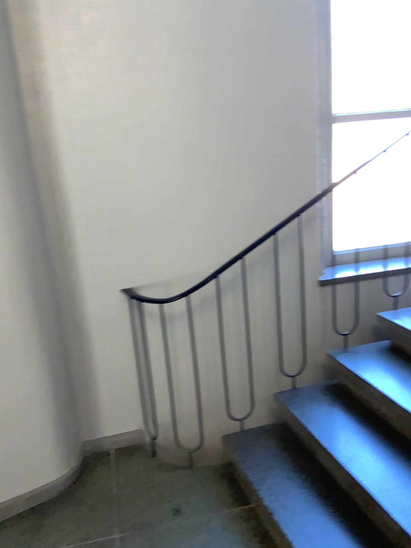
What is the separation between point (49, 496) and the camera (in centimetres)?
227

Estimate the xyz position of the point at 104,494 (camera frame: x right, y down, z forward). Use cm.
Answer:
(-49, 107, 228)

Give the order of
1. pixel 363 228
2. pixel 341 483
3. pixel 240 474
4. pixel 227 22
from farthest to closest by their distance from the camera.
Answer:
pixel 363 228, pixel 227 22, pixel 240 474, pixel 341 483

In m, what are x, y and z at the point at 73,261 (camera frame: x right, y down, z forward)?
(-0.67, -0.06, 2.36)

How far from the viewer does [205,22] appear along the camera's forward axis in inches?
89.4

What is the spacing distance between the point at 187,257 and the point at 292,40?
4.08 feet

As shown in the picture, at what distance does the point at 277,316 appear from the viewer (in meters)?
2.74

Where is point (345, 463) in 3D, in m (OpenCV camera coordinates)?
(0.56, 0.76, 1.89)

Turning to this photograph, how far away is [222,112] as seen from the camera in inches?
93.9

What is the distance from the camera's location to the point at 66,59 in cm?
216

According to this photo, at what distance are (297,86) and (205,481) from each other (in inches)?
81.5

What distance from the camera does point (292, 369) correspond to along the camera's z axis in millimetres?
2818

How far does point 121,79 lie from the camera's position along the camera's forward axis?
2.24 metres

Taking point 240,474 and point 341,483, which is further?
point 240,474

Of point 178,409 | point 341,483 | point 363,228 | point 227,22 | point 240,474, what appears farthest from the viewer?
point 363,228

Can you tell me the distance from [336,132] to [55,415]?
2.24 m

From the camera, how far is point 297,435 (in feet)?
7.05

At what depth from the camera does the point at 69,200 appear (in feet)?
7.55

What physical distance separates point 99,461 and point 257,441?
2.85 feet

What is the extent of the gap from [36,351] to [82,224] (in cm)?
66

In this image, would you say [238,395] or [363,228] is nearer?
[238,395]

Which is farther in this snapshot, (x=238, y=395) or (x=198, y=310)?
(x=238, y=395)

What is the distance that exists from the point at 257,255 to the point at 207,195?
1.45 feet
